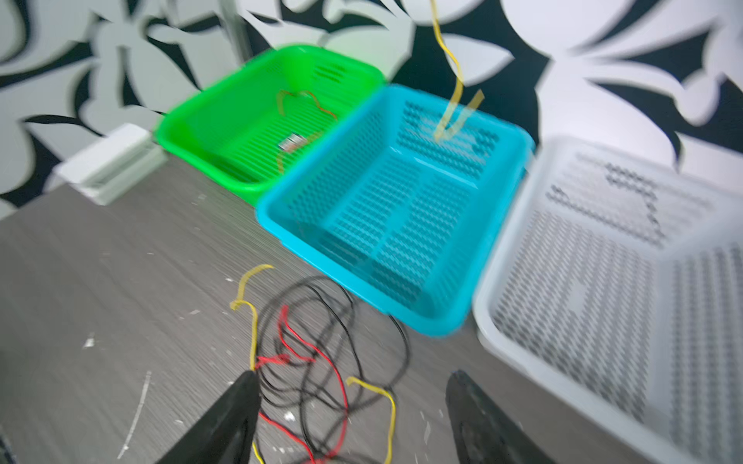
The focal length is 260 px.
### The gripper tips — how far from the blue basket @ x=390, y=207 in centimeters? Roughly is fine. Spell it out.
Thirty-seven centimetres.

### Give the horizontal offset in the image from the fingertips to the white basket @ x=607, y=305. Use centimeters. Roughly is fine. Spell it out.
Thirty-four centimetres to the right.

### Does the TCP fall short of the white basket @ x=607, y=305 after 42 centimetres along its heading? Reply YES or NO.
NO.

